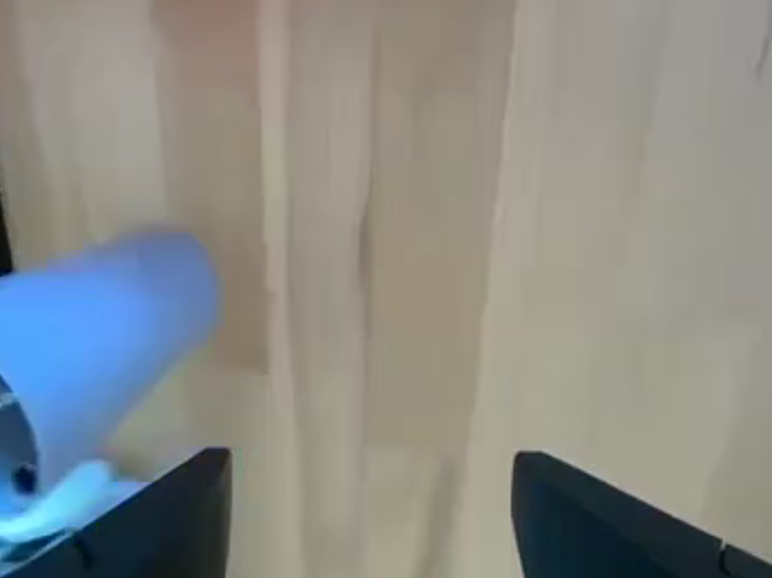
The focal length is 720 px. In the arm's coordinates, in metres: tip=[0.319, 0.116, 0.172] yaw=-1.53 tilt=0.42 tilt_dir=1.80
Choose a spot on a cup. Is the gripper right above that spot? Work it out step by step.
Cup: pixel (39, 382)
Going straight down, the gripper lands at: (536, 220)
Offset right in the picture ≈ -0.125 m
Offset up in the picture ≈ -0.035 m
Picture right, in the arm's axes = (cos(yaw), sin(yaw)) = (cos(-1.53), sin(-1.53)) = (0.041, -0.999)
Picture up, in the arm's axes = (-sin(yaw), cos(yaw)) = (0.999, 0.041)
Move = offset right × picture right + offset up × picture up = -0.125 × (0.041, -0.999) + (-0.035) × (0.999, 0.041) = (-0.040, 0.123) m
Goal = tip + move = (0.319, 0.116) + (-0.040, 0.123) = (0.279, 0.239) m
Length of the move = √((-0.040)² + 0.123²) = 0.129 m
Lined up (within 0.02 m)? 0.129 ≥ 0.02, so no
